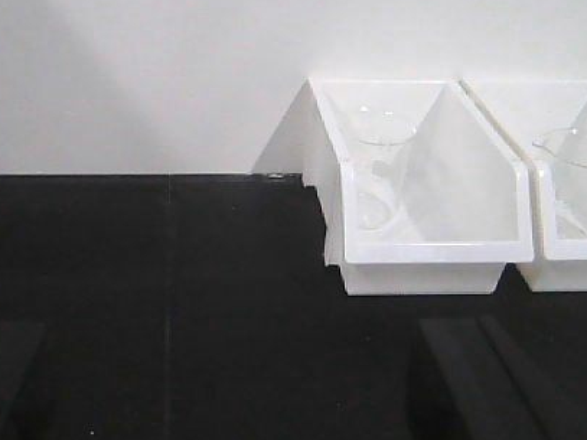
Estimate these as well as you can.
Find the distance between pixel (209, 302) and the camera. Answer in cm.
59 centimetres
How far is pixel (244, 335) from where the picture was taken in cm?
56 centimetres
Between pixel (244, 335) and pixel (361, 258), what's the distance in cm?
11 centimetres
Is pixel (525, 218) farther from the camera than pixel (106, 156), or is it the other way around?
Pixel (106, 156)
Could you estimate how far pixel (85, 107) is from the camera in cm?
69 centimetres
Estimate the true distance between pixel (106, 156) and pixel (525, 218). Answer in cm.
41 centimetres
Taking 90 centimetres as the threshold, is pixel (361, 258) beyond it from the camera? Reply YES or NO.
NO
